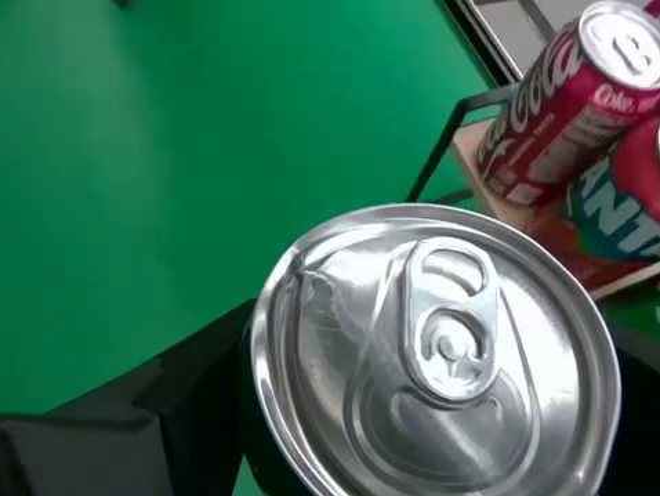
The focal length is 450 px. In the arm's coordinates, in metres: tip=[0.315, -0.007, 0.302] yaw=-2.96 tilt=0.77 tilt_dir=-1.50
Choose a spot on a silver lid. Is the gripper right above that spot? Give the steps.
Silver lid: pixel (434, 359)
Going straight down, the gripper lands at: (415, 321)
Offset right in the picture ≈ -0.005 m (measured parallel to the ground, though from here the point appears right of the landing spot)
Offset up in the picture ≈ -0.015 m
Picture right, in the arm's axes = (cos(yaw), sin(yaw)) = (cos(-2.96), sin(-2.96)) = (-0.984, -0.181)
Picture up, in the arm's axes = (-sin(yaw), cos(yaw)) = (0.181, -0.984)
Move = offset right × picture right + offset up × picture up = -0.005 × (-0.984, -0.181) + (-0.015) × (0.181, -0.984) = (0.002, 0.016) m
Goal = tip + move = (0.315, -0.007) + (0.002, 0.016) = (0.317, 0.009) m
Length of the move = √(0.002² + 0.016²) = 0.016 m
Lined up (within 0.02 m)? 0.016 < 0.02, so yes
